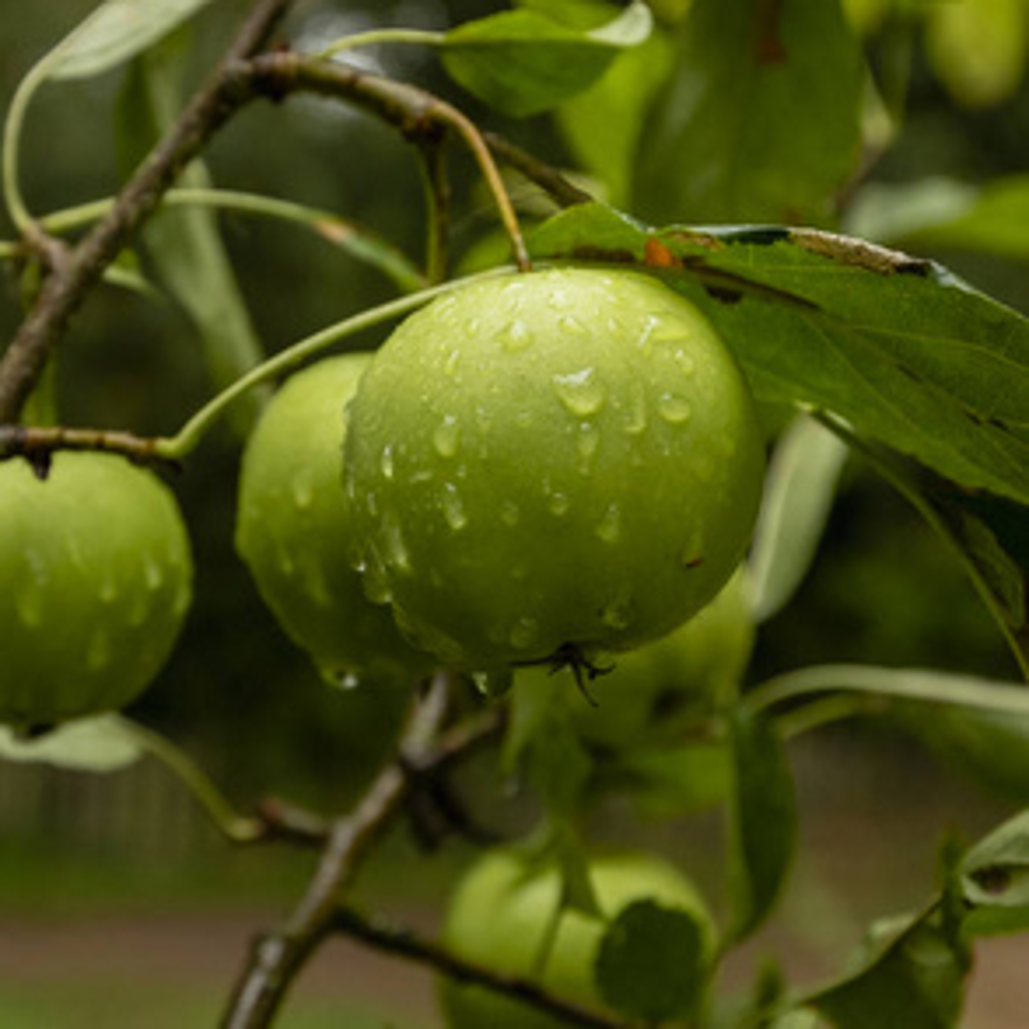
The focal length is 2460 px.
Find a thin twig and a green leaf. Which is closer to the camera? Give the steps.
Thin twig: at (390, 110), depth: about 36.1 cm
Green leaf: at (187, 229), depth: about 47.0 cm
Comparison: 36.1 < 47.0
Closer: thin twig
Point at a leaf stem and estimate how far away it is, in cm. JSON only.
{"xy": [15, 148], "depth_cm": 44.2}
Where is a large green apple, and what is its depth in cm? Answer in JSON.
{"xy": [551, 467], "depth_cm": 30.6}
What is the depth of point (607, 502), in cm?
30.7
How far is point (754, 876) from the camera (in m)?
0.445
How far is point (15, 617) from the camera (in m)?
0.402
